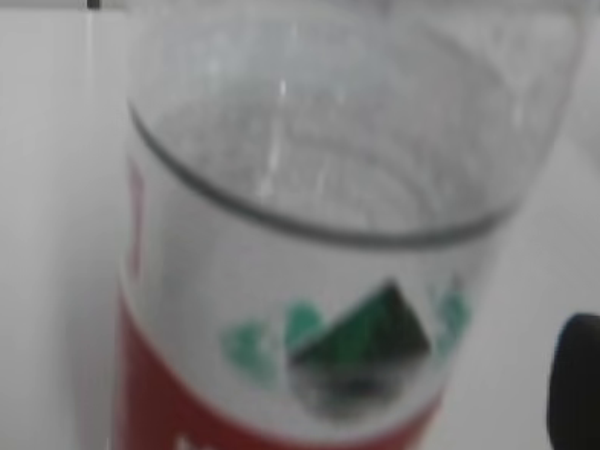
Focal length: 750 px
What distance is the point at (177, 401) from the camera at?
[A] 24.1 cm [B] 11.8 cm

[B]

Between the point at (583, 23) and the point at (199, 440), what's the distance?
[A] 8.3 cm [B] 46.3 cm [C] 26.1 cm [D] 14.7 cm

[B]

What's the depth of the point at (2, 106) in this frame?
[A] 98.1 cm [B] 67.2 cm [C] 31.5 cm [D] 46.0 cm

[C]

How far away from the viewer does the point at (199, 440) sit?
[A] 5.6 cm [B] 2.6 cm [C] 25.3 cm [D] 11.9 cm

[D]

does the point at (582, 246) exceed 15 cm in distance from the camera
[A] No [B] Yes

[B]

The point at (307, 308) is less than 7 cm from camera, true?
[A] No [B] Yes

[A]

